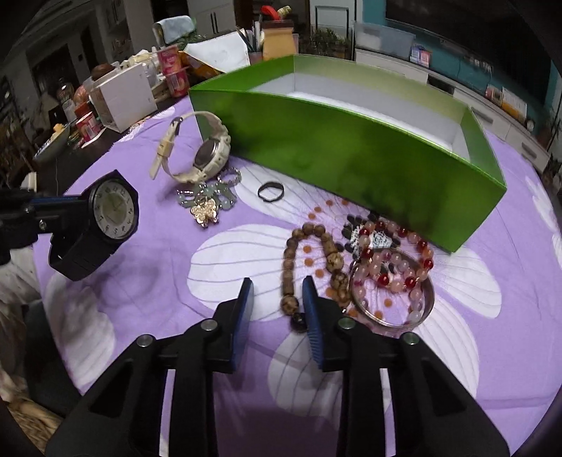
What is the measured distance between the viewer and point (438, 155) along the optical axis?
92mm

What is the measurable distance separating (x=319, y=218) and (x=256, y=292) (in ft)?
0.233

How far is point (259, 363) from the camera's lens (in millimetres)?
104

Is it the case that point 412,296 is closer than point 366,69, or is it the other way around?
point 412,296

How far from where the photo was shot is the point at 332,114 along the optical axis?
0.388 feet

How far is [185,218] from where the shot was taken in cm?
16.9

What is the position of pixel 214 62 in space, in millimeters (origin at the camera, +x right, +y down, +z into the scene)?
(-133, -347, 340)

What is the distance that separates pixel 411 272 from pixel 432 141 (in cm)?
21.8

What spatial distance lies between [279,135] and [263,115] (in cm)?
2.1

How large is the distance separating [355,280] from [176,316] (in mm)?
117

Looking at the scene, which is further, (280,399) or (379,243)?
(379,243)

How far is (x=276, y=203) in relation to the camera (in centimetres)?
17.1

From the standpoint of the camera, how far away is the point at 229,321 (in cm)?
8.4

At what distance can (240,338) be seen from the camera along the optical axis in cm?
8.1

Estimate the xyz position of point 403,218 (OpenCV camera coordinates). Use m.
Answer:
(0.094, -0.008, 0.143)

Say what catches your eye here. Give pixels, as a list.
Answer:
- wooden bead bracelet [289, 265]

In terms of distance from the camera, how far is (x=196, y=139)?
242 mm

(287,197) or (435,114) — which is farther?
(435,114)
